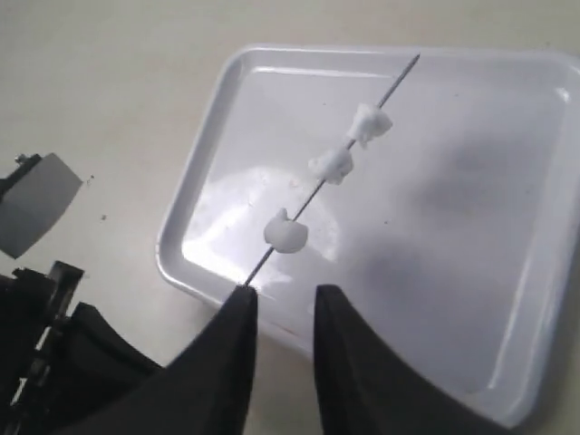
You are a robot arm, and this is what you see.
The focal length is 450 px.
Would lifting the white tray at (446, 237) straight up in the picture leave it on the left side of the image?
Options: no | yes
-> no
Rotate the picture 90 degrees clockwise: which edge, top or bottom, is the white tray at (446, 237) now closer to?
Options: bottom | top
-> bottom
